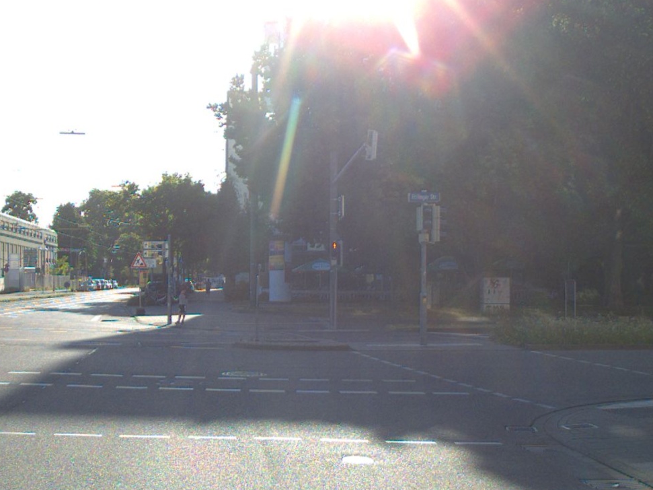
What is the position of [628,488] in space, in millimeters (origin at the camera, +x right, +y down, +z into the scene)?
(2454, 1893, 8984)

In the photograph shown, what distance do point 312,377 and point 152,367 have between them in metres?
3.14

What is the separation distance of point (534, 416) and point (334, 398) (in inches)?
119

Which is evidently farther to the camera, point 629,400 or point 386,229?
point 386,229

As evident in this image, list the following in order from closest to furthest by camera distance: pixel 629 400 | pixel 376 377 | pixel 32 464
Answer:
pixel 32 464 < pixel 629 400 < pixel 376 377

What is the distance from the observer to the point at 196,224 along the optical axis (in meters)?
73.9

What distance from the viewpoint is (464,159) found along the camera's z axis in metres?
43.1

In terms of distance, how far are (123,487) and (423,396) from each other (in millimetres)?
8199

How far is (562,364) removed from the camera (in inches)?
829

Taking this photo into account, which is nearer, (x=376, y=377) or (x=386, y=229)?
(x=376, y=377)

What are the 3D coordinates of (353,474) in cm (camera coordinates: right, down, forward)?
(23, 188, 931)

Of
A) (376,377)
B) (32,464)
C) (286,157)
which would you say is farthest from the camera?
(286,157)

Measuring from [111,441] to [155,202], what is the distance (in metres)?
67.0

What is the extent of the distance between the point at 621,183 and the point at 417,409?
37479mm

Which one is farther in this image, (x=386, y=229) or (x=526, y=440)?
(x=386, y=229)

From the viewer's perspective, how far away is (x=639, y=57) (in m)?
42.8

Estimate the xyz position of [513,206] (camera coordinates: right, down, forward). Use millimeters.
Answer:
(7542, -1460, 44776)

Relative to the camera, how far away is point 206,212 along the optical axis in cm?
7584

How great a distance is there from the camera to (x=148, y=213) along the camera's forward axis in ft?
249

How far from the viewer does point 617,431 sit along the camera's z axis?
11.9m

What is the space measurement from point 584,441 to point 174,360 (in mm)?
11159

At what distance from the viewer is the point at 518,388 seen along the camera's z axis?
17.1 meters

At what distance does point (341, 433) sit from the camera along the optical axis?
11.8 meters
